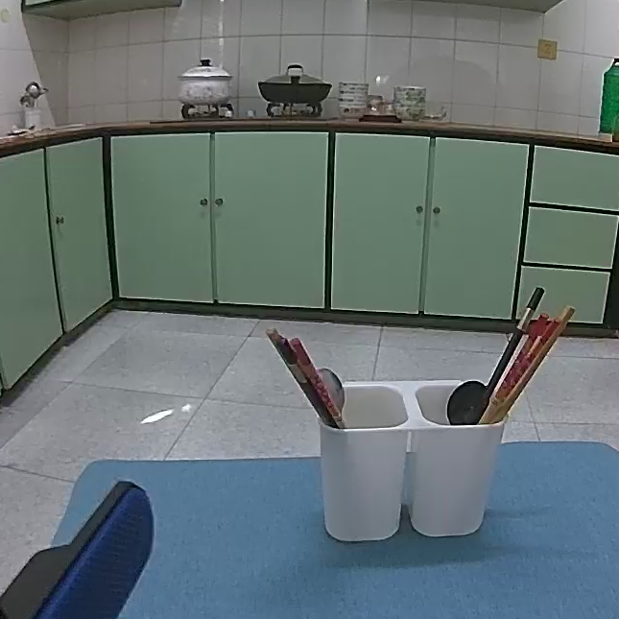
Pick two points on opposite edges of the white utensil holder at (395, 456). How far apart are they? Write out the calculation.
Physical span ~ 14.4 cm
Opposite edges: (321, 461), (496, 460)
Span in pixels = sqrt((496 - 321)**2 + (461 - 460)**2) = 175 px
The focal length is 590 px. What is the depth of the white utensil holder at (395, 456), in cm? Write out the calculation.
Depth = focal length * physical span / span in pixels = 590 * 14.4 / 175 = 48.5 cm
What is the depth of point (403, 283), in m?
2.296
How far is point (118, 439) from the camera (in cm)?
147.7
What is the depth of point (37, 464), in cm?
131.4
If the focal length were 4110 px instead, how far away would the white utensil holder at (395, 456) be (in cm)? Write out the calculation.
Depth = focal length * physical span / span in pixels = 4110 * 14.4 / 175 = 338.2 cm
